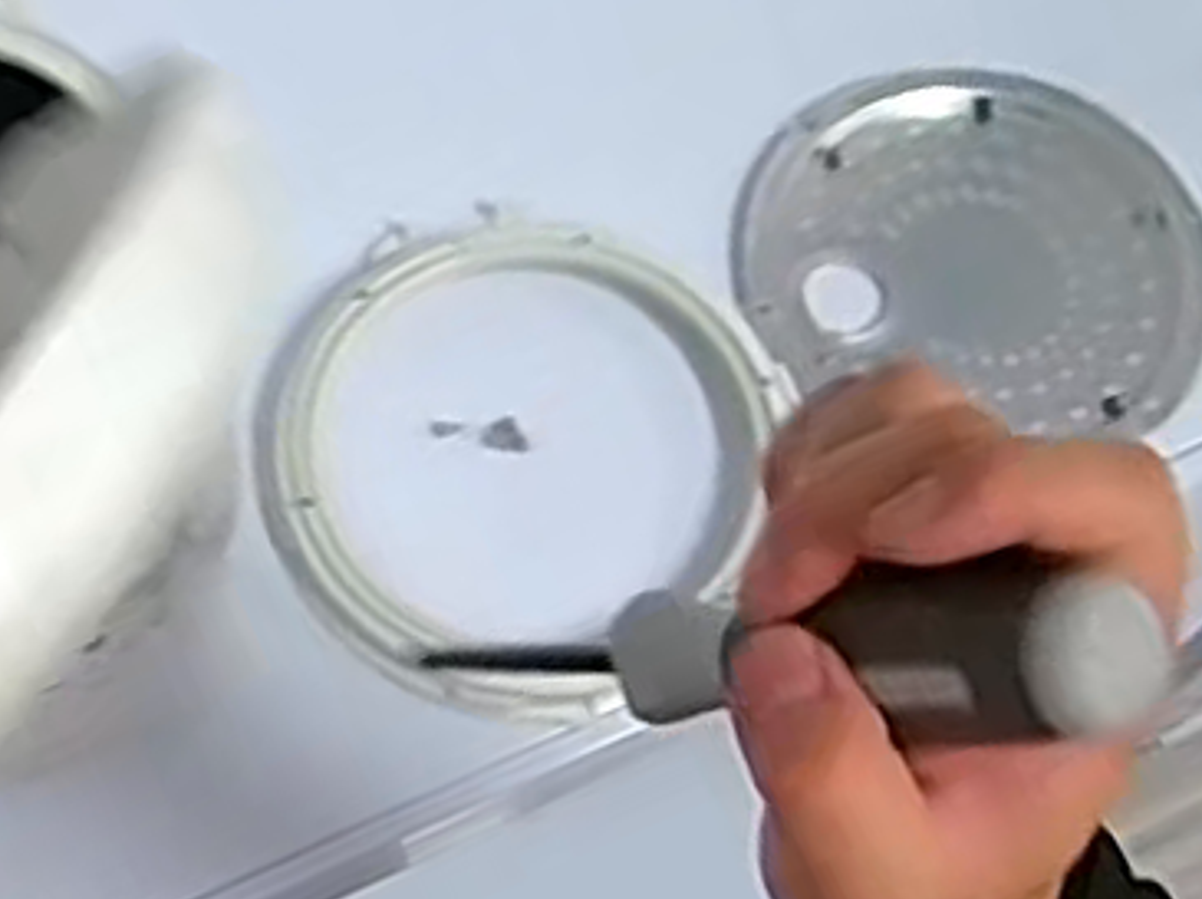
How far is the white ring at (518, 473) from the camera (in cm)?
71.5
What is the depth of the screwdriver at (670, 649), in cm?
37.1
